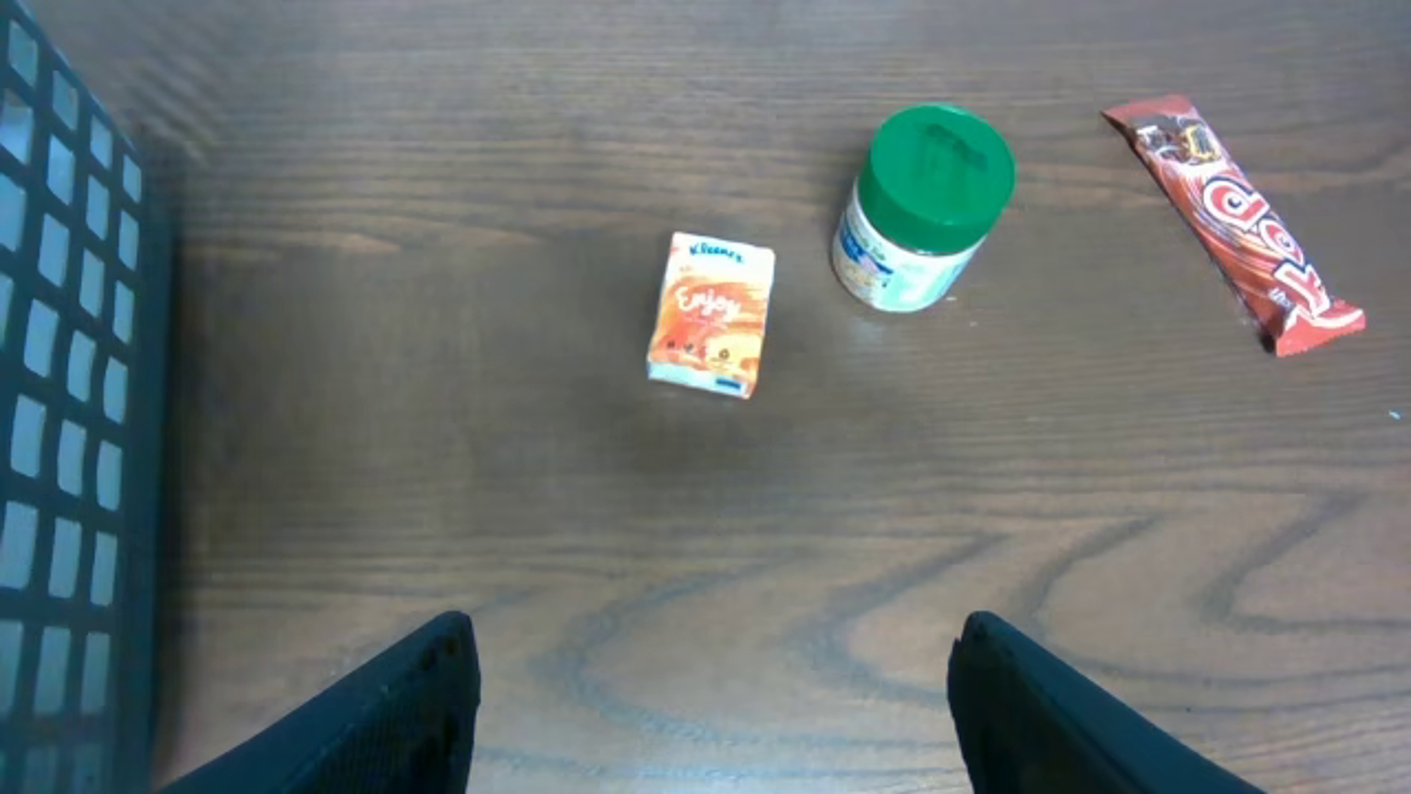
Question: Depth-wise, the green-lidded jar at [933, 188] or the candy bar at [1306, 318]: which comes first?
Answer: The green-lidded jar

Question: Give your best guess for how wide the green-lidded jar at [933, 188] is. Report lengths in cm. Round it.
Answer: 6 centimeters

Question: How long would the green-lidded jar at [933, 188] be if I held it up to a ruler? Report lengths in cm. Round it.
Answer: 10 centimeters

